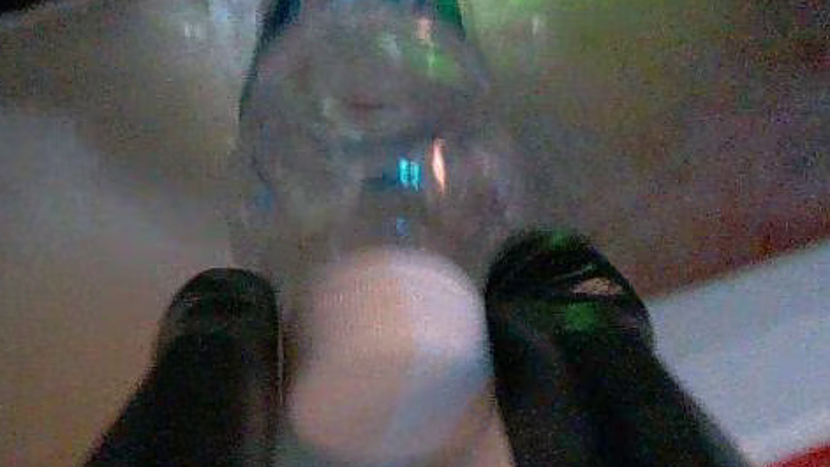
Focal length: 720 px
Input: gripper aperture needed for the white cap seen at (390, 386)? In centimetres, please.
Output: 2.4 cm
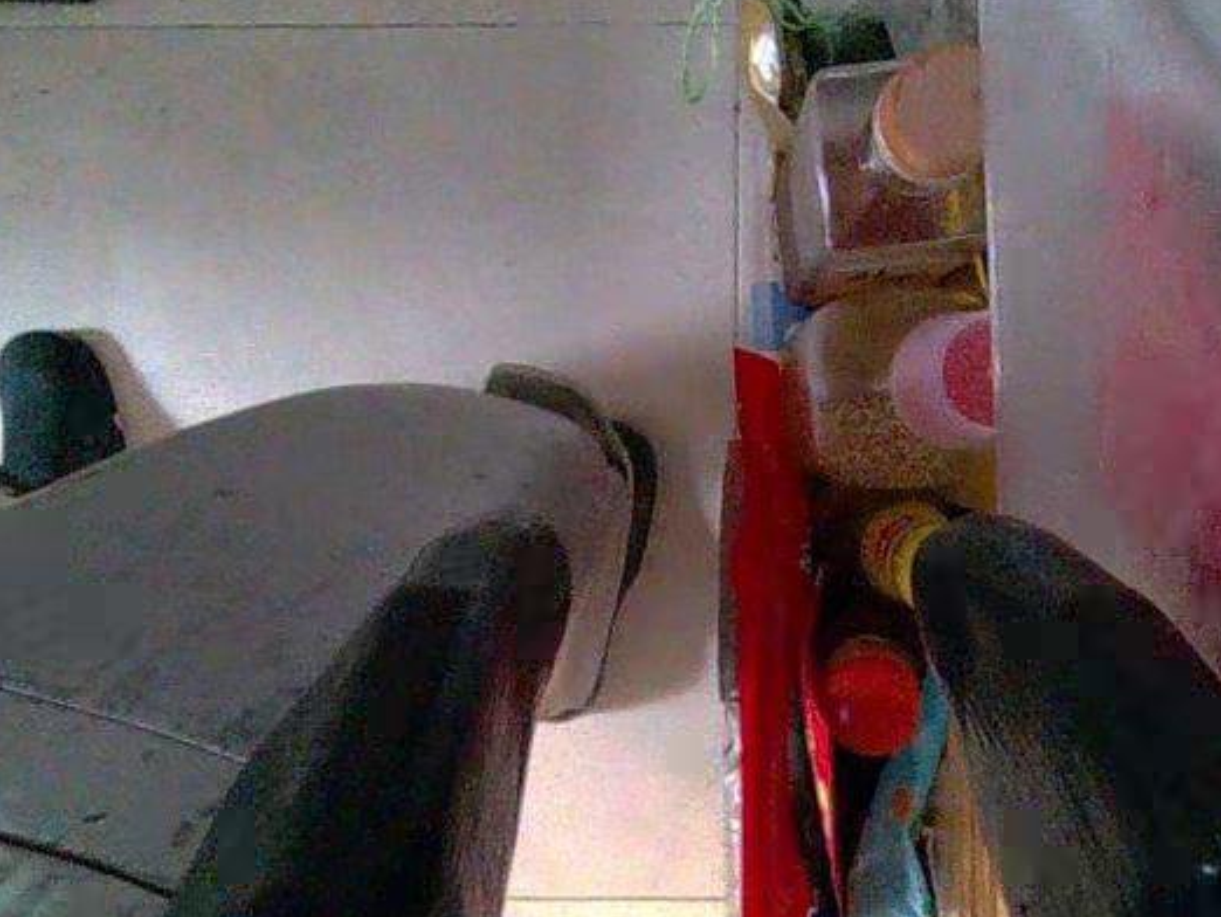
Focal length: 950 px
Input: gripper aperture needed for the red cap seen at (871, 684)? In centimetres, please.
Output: 3.3 cm
